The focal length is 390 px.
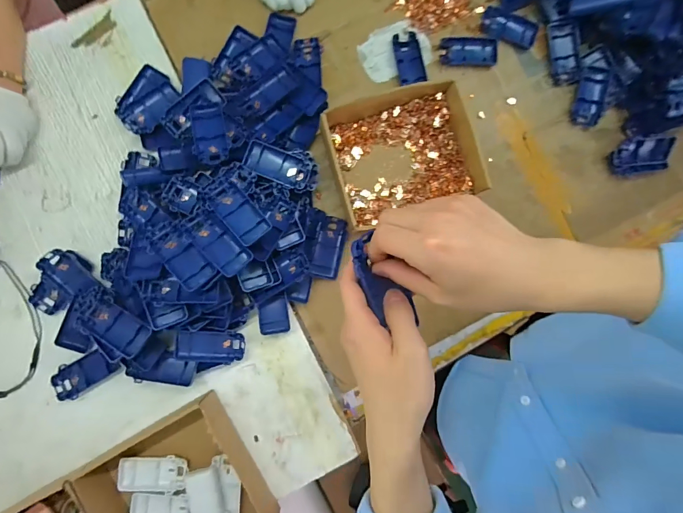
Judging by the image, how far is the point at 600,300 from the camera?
256mm

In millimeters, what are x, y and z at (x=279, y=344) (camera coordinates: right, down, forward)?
(-96, 134, 593)

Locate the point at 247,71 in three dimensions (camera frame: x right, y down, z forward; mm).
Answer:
(-141, -277, 583)

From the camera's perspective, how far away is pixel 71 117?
592mm

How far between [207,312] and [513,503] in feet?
1.339

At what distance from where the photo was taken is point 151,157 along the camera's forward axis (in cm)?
58.0

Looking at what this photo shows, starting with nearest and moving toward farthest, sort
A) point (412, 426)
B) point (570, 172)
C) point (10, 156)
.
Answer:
point (412, 426) < point (10, 156) < point (570, 172)

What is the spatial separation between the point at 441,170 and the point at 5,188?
26.29 inches

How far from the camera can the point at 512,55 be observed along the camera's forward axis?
2.048 feet

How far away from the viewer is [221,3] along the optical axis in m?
0.617

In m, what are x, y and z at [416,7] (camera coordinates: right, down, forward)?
(0.121, -0.399, 0.623)

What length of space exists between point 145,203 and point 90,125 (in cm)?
17.3

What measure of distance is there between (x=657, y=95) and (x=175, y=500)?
938 mm

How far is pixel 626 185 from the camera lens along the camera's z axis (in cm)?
63.8

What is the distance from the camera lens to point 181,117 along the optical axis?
57.4cm

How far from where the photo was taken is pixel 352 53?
0.626 metres

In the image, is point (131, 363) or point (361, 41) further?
point (361, 41)

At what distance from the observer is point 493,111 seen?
62.6 cm

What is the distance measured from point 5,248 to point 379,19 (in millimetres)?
680

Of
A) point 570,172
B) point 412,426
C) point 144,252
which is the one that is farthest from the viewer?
point 570,172

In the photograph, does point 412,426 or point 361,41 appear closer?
point 412,426

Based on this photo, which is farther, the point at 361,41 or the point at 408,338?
the point at 361,41

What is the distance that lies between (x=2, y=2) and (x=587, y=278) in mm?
821
